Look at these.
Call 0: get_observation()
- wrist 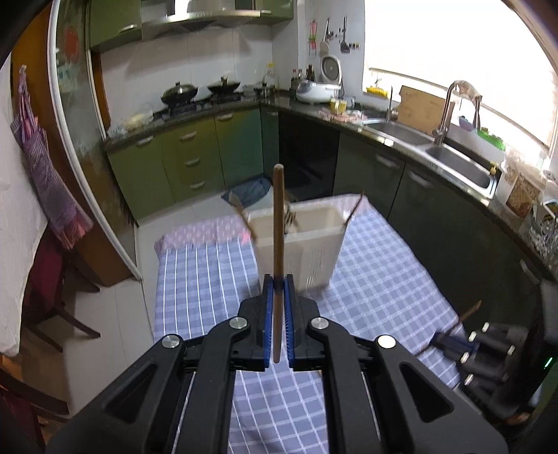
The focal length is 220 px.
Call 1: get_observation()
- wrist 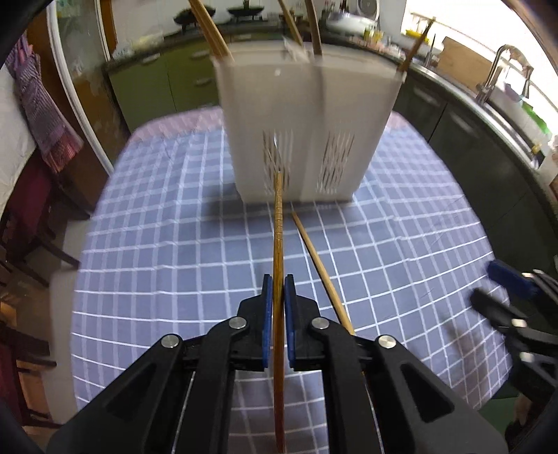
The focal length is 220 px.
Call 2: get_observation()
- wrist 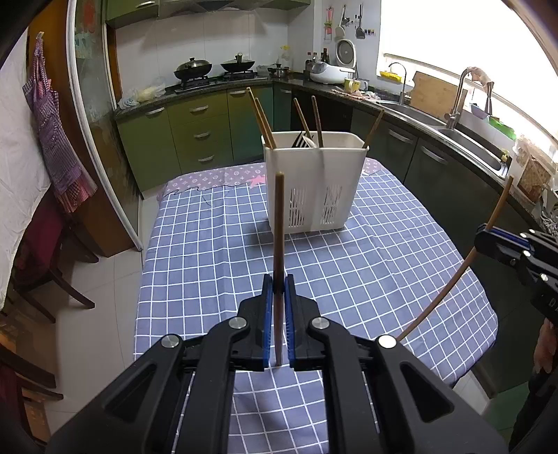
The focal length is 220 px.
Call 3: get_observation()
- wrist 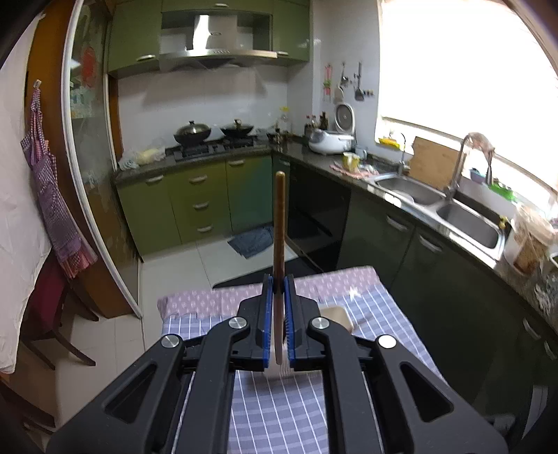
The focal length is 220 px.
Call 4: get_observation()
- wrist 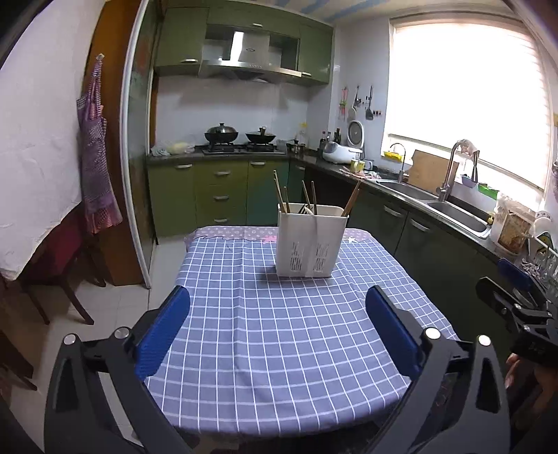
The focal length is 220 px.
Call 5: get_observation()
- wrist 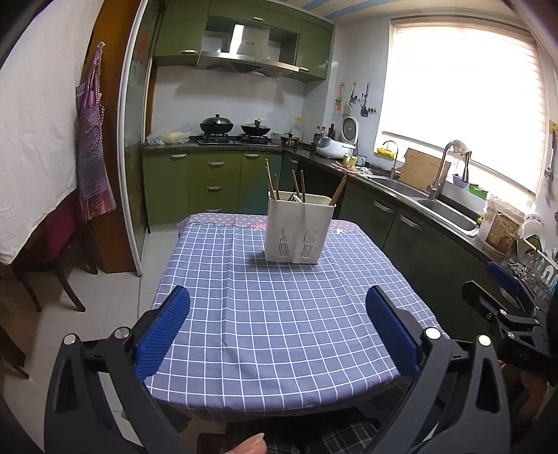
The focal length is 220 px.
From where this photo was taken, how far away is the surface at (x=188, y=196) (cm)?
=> Roughly 180.1 centimeters from the viewpoint.
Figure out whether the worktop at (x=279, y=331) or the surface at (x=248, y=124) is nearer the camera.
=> The worktop at (x=279, y=331).
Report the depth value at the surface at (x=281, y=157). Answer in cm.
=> Looks like 198.2 centimeters.
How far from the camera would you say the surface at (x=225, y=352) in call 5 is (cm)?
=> Maybe 28.5 centimeters.
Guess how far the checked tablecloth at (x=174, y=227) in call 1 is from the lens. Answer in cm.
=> 22.4 centimeters, roughly.
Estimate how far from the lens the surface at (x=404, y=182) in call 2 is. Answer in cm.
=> The surface at (x=404, y=182) in call 2 sits about 86.0 centimeters away.
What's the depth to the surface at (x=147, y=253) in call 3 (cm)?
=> The camera is 163.5 centimeters from the surface at (x=147, y=253) in call 3.
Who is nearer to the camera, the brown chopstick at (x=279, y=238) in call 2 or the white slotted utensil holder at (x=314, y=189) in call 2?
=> The brown chopstick is nearer.
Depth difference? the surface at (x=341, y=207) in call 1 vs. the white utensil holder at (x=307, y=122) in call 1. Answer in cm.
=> The surface at (x=341, y=207) in call 1 sits 9.0 centimeters further back.
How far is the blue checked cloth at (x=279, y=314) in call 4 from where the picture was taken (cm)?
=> Roughly 38.5 centimeters.
